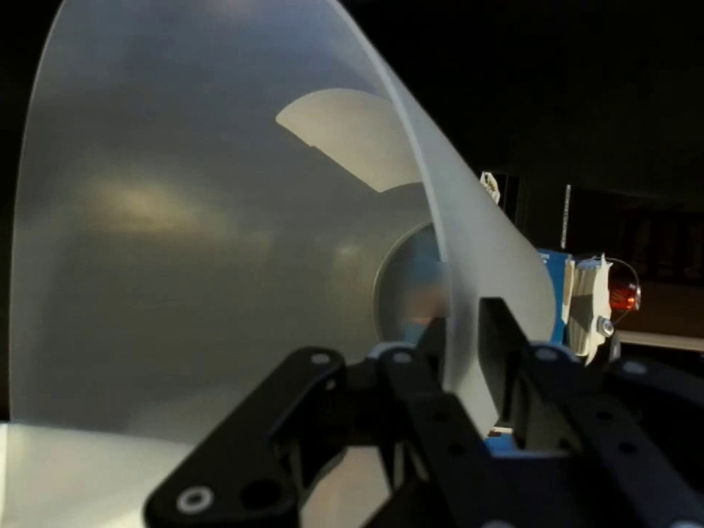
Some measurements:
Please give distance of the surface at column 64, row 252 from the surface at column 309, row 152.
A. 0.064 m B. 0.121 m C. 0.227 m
B

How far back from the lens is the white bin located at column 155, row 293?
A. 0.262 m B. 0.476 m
A

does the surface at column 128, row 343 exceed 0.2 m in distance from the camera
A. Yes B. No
A

